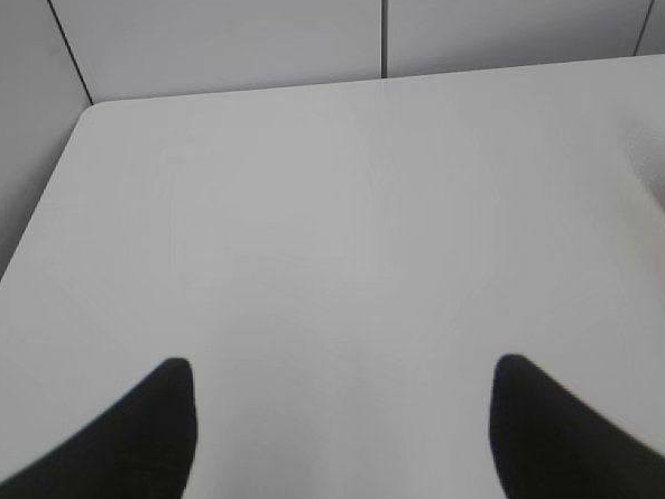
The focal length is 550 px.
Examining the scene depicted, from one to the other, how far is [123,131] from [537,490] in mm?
684

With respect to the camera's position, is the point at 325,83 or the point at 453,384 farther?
the point at 325,83

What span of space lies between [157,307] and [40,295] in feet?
0.36

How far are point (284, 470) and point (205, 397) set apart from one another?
0.08 m

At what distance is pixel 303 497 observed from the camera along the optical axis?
0.36 metres

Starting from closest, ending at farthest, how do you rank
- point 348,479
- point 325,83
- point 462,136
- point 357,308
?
point 348,479
point 357,308
point 462,136
point 325,83

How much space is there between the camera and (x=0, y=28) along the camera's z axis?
0.57 metres

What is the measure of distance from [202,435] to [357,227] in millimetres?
239

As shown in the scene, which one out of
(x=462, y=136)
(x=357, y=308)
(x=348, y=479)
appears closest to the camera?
(x=348, y=479)

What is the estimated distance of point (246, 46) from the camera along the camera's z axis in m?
0.71

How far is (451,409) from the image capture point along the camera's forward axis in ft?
1.30

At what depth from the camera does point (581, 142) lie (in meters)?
0.62

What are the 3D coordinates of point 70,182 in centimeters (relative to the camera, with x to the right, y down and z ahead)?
(-29.2, -7.5, 61.5)

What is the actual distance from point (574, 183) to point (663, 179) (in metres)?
0.09

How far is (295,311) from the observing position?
1.532 ft

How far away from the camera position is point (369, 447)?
380 mm

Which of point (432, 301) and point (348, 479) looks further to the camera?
point (432, 301)

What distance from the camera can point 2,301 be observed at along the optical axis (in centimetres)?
49.4

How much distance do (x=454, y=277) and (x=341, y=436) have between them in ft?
0.57

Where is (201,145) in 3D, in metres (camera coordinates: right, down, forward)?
(-0.156, -0.124, 0.653)

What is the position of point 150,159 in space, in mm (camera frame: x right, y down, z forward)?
(-211, -104, 638)

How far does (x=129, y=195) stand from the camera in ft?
1.94
